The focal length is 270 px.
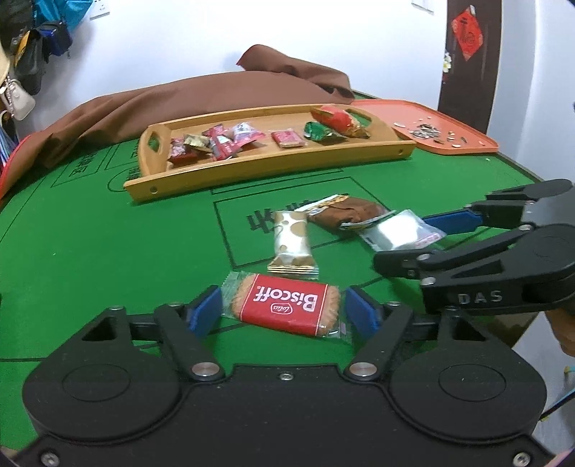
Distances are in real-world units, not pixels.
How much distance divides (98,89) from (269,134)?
866 mm

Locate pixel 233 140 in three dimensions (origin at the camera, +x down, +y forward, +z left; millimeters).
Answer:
(-114, 341, 70)

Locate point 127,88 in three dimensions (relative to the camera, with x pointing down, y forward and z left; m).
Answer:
(-0.526, 0.793, 0.604)

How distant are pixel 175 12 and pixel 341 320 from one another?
3.575ft

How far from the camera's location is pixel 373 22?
3.038ft

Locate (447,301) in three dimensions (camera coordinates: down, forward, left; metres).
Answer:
(0.033, 0.101, -0.072)

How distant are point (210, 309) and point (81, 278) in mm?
144

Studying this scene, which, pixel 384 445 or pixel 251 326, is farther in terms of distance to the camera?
pixel 251 326

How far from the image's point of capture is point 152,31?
2.296 ft

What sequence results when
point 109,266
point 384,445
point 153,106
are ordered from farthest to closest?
point 153,106 → point 109,266 → point 384,445

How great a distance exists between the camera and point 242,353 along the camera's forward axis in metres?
0.138

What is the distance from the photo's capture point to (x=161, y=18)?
2.241ft

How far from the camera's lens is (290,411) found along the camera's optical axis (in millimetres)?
46

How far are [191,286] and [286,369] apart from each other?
13.1 cm

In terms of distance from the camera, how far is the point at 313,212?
0.779 ft

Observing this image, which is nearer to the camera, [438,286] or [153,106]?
[438,286]

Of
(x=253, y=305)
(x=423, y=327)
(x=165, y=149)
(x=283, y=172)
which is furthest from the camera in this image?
(x=165, y=149)

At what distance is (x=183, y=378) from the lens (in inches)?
2.29

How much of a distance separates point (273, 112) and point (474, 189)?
15.13 inches

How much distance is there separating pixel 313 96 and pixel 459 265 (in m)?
0.549

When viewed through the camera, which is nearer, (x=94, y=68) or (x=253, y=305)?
(x=253, y=305)

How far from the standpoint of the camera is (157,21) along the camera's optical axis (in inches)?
26.82

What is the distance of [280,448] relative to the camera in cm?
3.6
